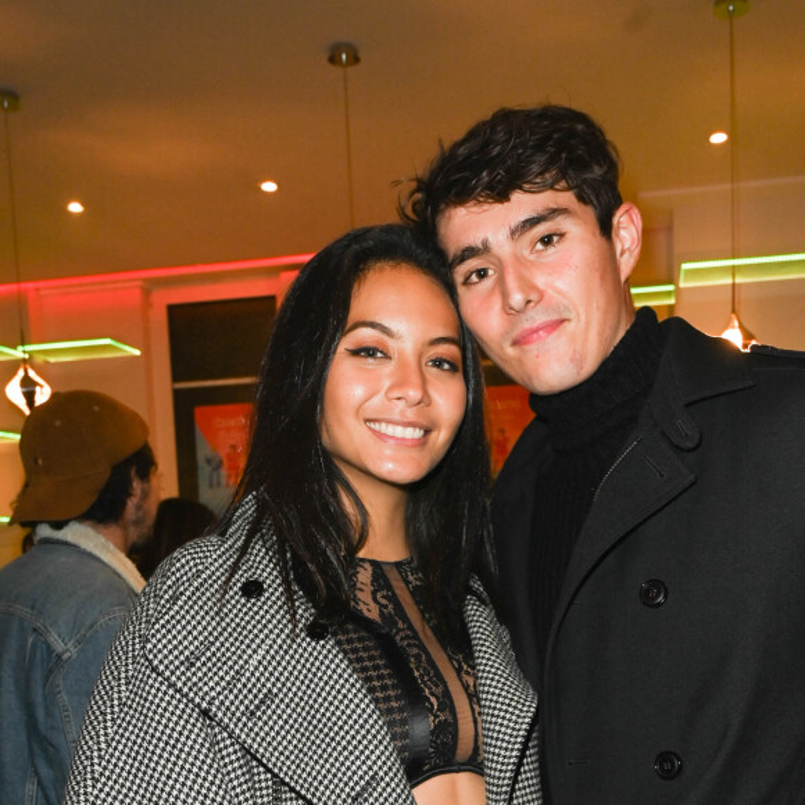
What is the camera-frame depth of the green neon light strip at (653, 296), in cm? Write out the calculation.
Edges: (632, 298), (675, 294)
Real size parallel to the image plane ≈ 28.5 cm
Size in the image = √((675 - 632)² + (298 - 294)²) = 43 px
Focal length ≈ 900 px
Distance from the camera = focal length · real size / size in the image = 900 · 28.5 / 43 = 596.5 cm
